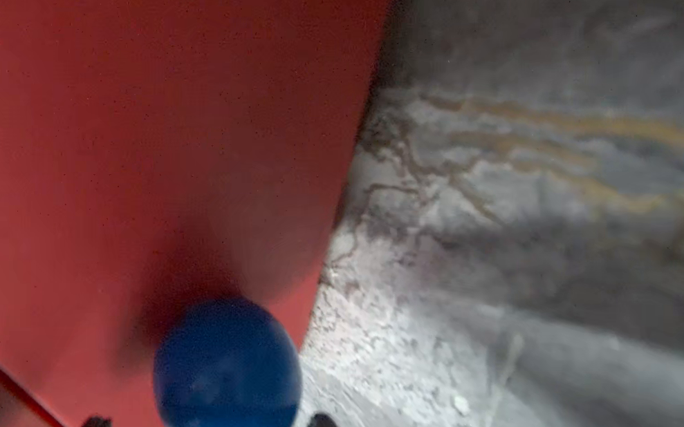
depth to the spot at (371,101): 8.8 cm
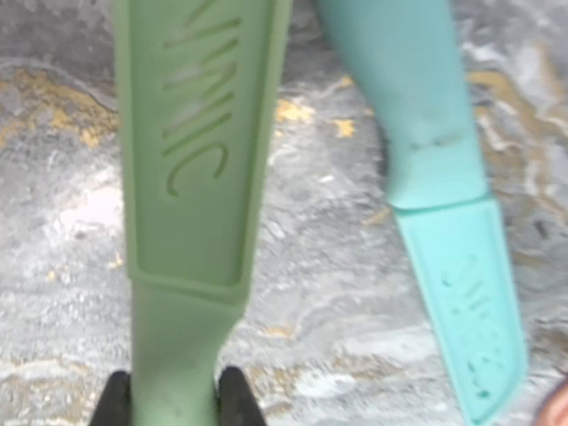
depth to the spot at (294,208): 10.8 cm
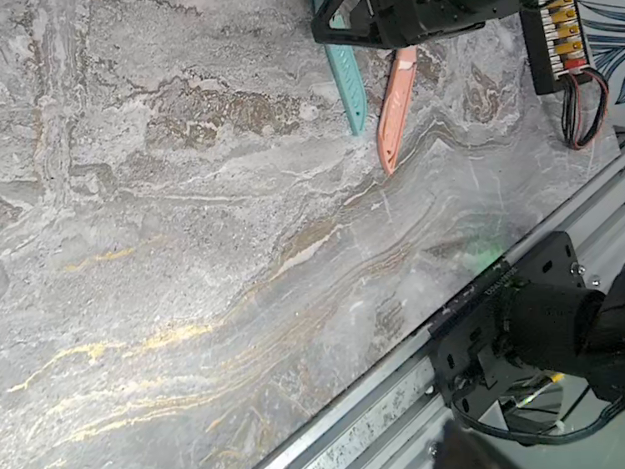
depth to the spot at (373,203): 44.1 cm
